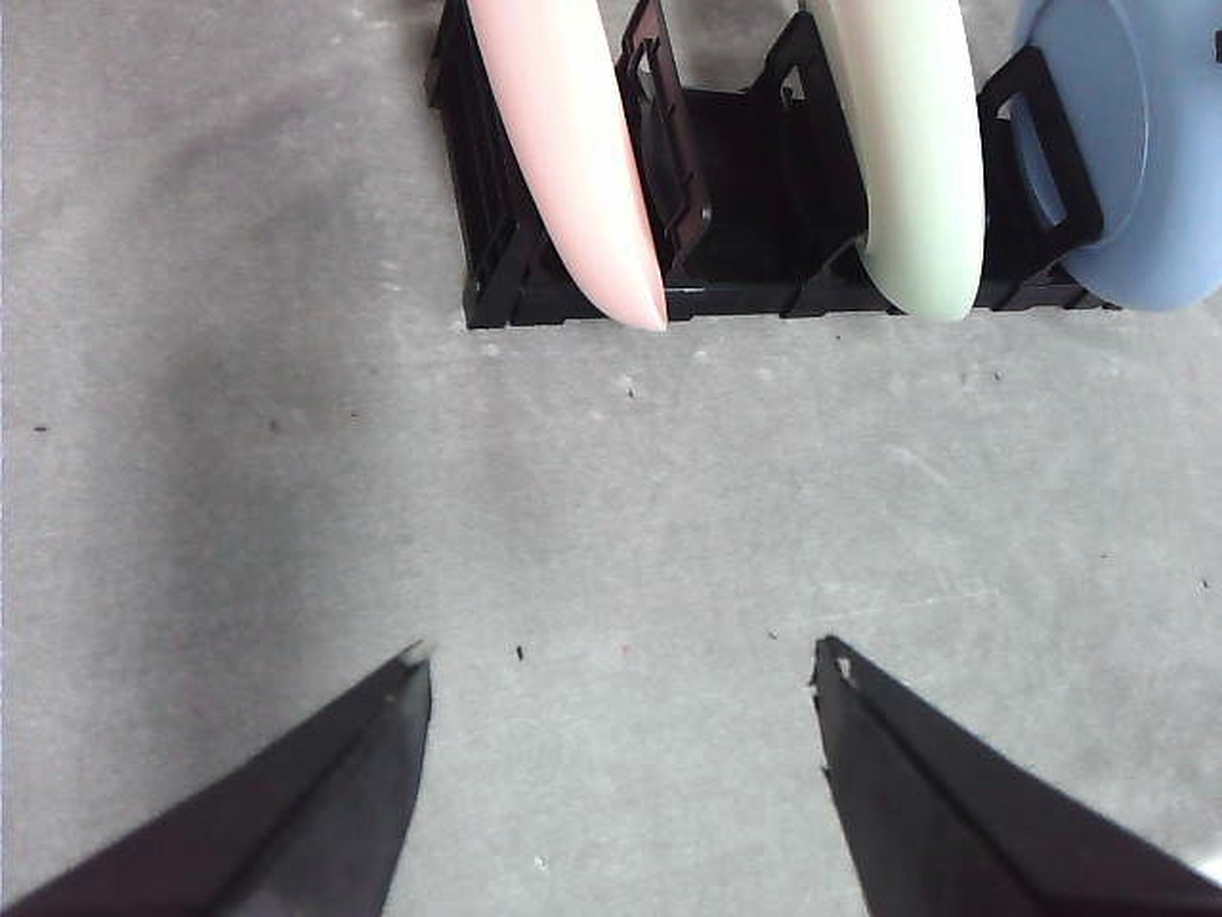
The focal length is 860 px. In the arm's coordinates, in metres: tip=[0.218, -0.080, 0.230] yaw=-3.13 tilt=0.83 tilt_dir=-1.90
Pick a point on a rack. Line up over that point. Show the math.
Rack: pixel (736, 191)
Where the gripper would land: (422, 773)
Gap right in the image ≈ 0.122 m
Gap up in the image ≈ 0.265 m
Image right, in the arm's axes = (cos(yaw), sin(yaw)) = (cos(-3.13), sin(-3.13)) = (-1.000, -0.012)
Image up, in the arm's axes = (-sin(yaw), cos(yaw)) = (0.012, -1.000)
Move = gap right × image right + gap up × image up = 0.122 × (-1.000, -0.012) + 0.265 × (0.012, -1.000) = (-0.119, -0.266) m
Target = tip + move = (0.218, -0.080) + (-0.119, -0.266) = (0.099, -0.346) m
Length of the move = √((-0.119)² + (-0.266)²) = 0.291 m
Lined up to begin with (within 0.02 m)? 0.291 ≥ 0.02, so no
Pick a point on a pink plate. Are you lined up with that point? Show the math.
Pink plate: pixel (564, 153)
Where the gripper would land: (422, 773)
Gap right in the image ≈ 0.008 m
Gap up in the image ≈ 0.162 m
Image right, in the arm's axes = (cos(yaw), sin(yaw)) = (cos(-3.13), sin(-3.13)) = (-1.000, -0.012)
Image up, in the arm's axes = (-sin(yaw), cos(yaw)) = (0.012, -1.000)
Move = gap right × image right + gap up × image up = 0.008 × (-1.000, -0.012) + 0.162 × (0.012, -1.000) = (-0.006, -0.162) m
Target = tip + move = (0.218, -0.080) + (-0.006, -0.162) = (0.212, -0.242) m
Length of the move = √((-0.006)² + (-0.162)²) = 0.162 m
Lined up (within 0.02 m)? 0.162 ≥ 0.02, so no
